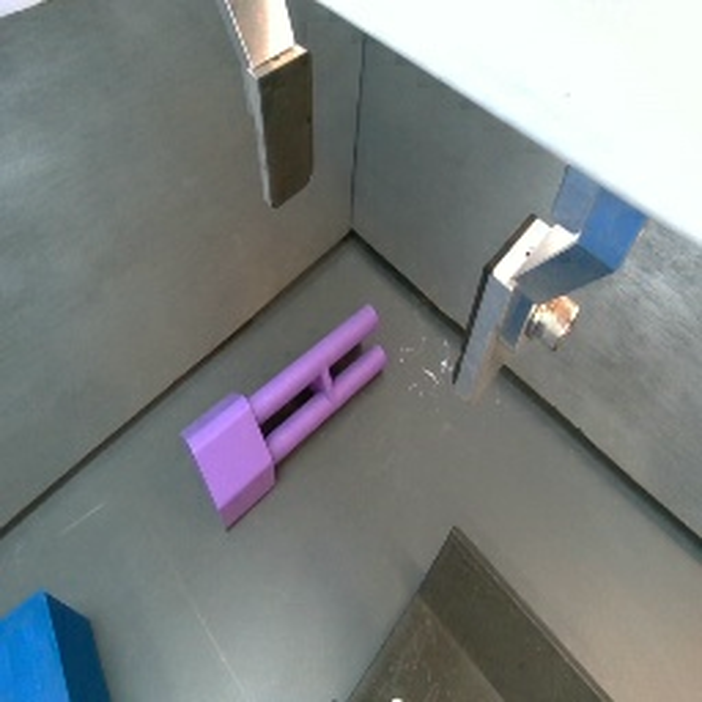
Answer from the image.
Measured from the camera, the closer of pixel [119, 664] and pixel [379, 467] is pixel [119, 664].
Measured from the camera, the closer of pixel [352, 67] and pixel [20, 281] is pixel [20, 281].
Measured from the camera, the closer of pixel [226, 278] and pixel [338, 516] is pixel [338, 516].
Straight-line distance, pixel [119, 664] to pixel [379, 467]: 184 mm.
